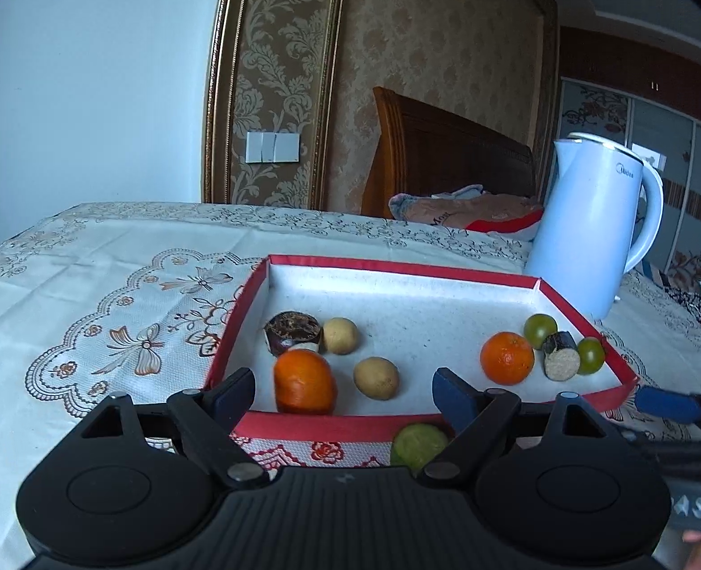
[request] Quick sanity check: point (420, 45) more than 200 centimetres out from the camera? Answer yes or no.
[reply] no
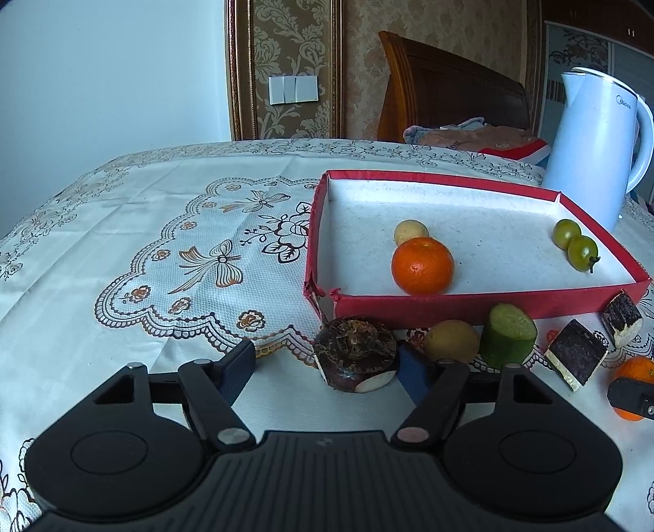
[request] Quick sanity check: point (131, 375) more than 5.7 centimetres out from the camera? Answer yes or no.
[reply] yes
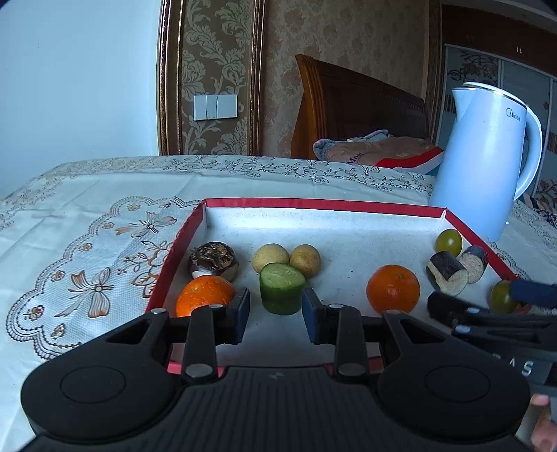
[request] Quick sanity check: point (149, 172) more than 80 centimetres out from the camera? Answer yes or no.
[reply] no
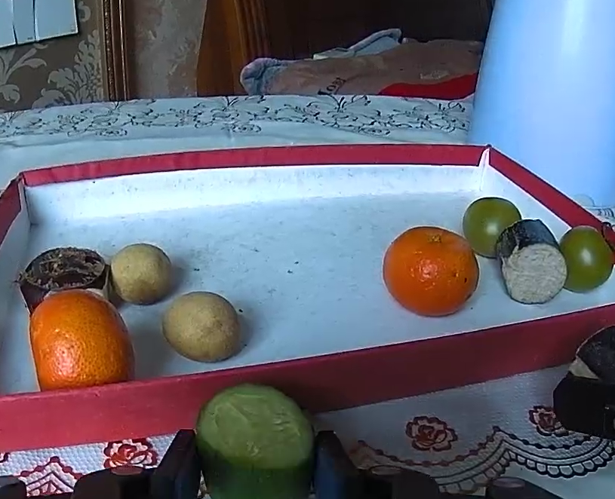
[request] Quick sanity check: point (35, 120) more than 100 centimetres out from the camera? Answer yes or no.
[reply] no
